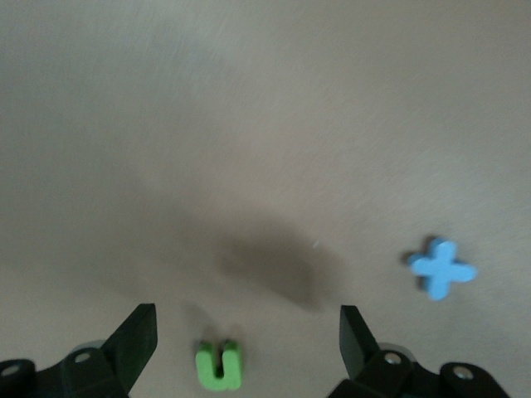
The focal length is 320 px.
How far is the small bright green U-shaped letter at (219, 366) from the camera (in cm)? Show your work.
Actual size: about 2.4 cm
Edges: (197, 366), (241, 366)
Apparent size = 241 - 197 = 44 px
Depth = focal length * actual size / apparent size = 320 * 2.4 / 44 = 17.5 cm
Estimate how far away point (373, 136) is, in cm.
15.3
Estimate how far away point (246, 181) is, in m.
0.160
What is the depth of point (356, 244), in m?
0.163
